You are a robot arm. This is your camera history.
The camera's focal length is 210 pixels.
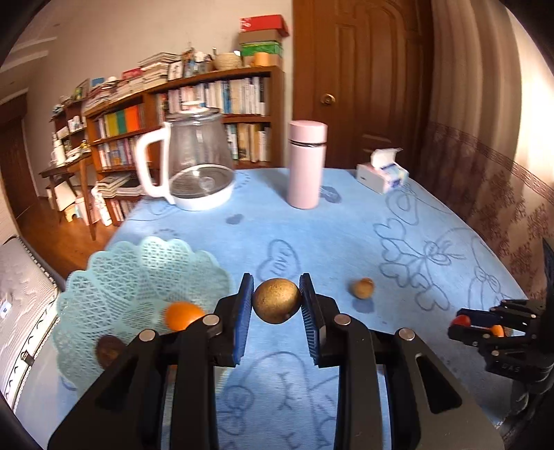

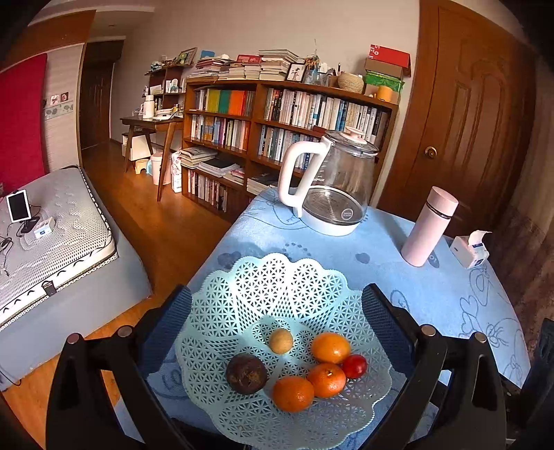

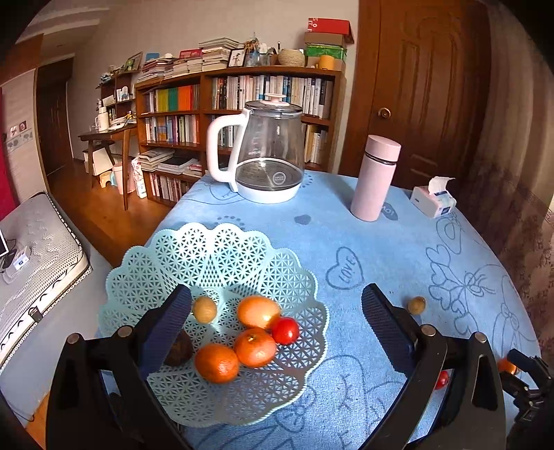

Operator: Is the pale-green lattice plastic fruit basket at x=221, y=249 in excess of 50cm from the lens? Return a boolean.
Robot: false
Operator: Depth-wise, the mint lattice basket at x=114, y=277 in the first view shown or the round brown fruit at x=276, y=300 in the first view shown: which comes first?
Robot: round brown fruit
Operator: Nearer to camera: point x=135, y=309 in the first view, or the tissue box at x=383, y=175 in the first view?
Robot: point x=135, y=309 in the first view
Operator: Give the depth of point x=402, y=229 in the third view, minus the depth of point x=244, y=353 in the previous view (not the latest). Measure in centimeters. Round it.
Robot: 21
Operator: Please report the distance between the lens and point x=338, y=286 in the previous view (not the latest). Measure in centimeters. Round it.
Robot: 25
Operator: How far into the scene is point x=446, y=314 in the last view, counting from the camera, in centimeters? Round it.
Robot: 22
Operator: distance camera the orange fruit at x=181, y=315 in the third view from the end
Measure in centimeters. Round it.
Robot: 18
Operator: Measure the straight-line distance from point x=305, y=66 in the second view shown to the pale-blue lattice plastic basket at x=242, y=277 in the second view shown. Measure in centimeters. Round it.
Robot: 124
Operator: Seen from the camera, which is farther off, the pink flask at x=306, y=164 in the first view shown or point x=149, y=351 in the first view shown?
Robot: pink flask at x=306, y=164 in the first view shown
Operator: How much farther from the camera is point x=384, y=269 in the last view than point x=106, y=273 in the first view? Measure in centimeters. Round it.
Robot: 9
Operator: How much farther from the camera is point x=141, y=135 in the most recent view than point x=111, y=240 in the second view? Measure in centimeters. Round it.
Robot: 75
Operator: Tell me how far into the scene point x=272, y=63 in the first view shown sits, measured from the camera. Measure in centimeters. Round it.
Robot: 81
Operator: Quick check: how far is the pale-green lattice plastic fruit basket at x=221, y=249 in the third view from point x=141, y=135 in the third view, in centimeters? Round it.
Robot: 187
